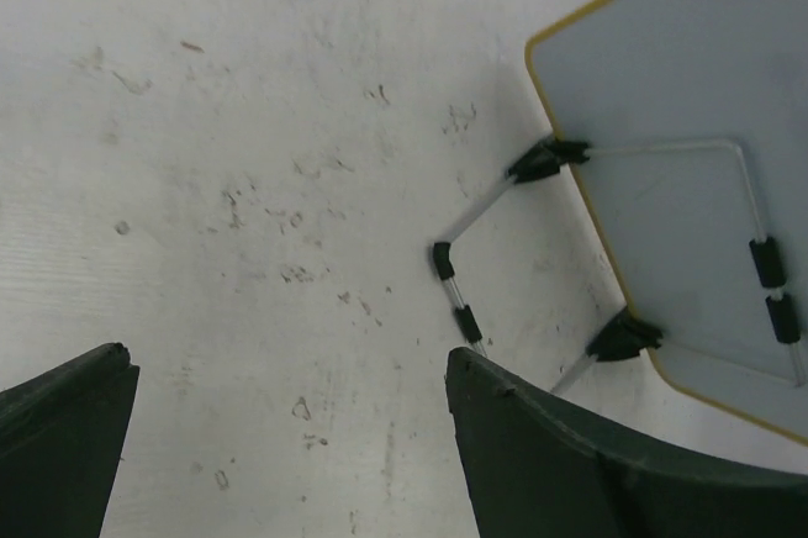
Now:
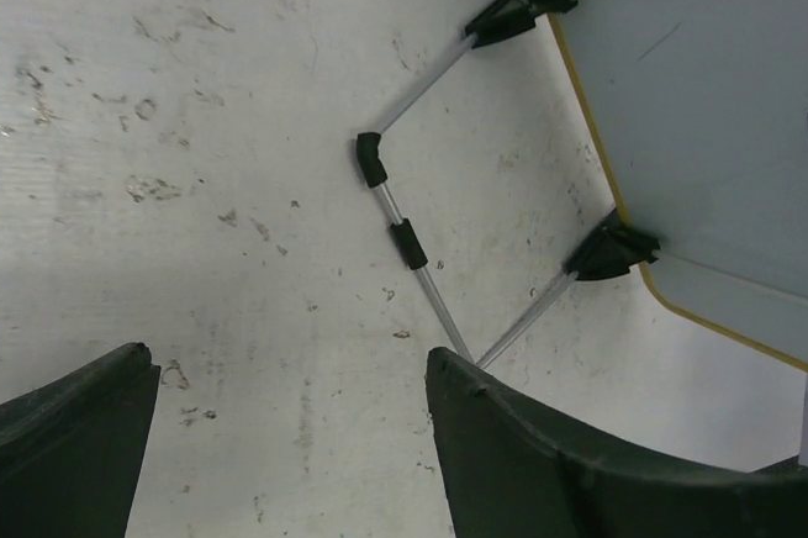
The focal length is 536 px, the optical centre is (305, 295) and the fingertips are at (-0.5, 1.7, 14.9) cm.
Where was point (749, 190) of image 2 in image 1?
[721, 294]
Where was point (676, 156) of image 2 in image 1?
[668, 267]
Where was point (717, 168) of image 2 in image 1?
[697, 277]
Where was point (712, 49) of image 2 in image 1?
[684, 198]
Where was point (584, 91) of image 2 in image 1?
[597, 216]
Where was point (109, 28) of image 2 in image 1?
[278, 168]
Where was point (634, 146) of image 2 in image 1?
[637, 259]
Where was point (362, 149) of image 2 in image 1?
[437, 253]
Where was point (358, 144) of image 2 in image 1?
[434, 250]
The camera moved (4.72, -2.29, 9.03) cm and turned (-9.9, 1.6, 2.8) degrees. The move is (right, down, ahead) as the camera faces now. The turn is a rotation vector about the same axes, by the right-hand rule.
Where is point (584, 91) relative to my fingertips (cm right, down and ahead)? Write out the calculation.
Match in image 1: (597, 216)
Lens distortion: small, but the parallax is too slight for a reliable depth
Depth by eye: about 29.6 cm
Right of the camera: about 15.6 cm
Down from the camera: about -11.4 cm
Offset = (right, down, depth) - fingertips = (15.6, -11.4, 29.6) - (-0.5, 1.7, 14.9) = (16.1, -13.1, 14.7) cm
Between the fingers? no
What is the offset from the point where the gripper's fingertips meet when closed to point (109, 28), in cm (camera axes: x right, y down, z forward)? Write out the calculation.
Match in image 1: (278, 168)
Lens distortion: small
With the camera's turn undone = (278, 168) rotated by (9.9, -1.6, -2.8) degrees = (252, 67)
Disparity in x = 252 - 109 = 143 px
Pixels from centre = 252 - 305 = -53 px
Depth = (focal length * move right - pixels from centre * move ahead) / disparity = (536 * 4.72 - (-53) * 9.03) / 143 = (2529.92 - (-478.59)) / 143 = 3008.51 / 143 = 21.0 cm
Right of the camera: about -7.8 cm
Down from the camera: about -10.6 cm
Offset = (right, down, depth) - fingertips = (-7.8, -10.6, 21.0) - (-0.5, 1.7, 14.9) = (-7.3, -12.3, 6.1) cm
Between the fingers? no
